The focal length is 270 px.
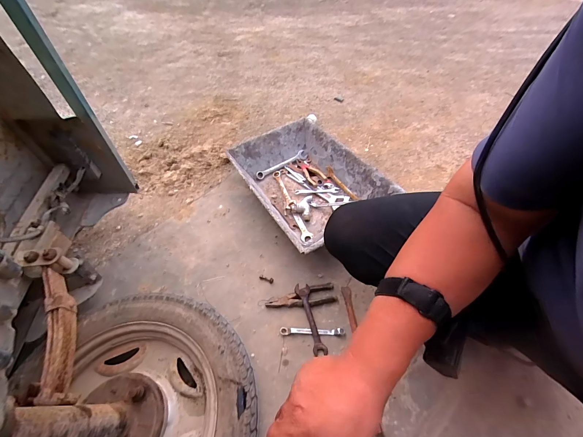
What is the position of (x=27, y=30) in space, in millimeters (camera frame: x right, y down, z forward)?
(-446, -318, 459)

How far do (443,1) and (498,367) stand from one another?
6.564ft

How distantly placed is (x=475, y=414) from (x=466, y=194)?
19.52 inches

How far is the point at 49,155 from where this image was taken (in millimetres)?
668

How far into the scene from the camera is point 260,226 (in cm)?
79.2

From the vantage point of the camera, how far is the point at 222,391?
0.469m

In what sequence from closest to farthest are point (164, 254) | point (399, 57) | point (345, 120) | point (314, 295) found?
point (314, 295)
point (164, 254)
point (345, 120)
point (399, 57)

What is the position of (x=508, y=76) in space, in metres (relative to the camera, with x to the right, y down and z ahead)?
(0.932, -0.610, 1.164)

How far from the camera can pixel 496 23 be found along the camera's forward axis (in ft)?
4.713

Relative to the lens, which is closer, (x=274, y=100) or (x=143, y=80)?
(x=274, y=100)

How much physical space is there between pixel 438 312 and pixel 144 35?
8.144 ft

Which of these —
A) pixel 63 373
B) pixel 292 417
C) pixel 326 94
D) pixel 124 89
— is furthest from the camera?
pixel 124 89

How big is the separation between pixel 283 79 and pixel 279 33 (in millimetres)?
612

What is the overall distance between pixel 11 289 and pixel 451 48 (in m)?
1.766

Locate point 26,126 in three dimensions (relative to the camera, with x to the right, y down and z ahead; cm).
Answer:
(-57.4, -19.9, 58.8)

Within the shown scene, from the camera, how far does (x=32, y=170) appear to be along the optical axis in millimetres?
649

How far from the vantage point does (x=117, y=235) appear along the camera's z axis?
32.24 inches

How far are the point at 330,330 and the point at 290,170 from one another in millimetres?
522

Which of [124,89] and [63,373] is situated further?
[124,89]

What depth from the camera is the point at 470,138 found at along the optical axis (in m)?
0.937

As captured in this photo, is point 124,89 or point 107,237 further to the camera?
point 124,89

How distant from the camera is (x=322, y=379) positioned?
0.895 feet

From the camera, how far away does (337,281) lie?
66.1 centimetres
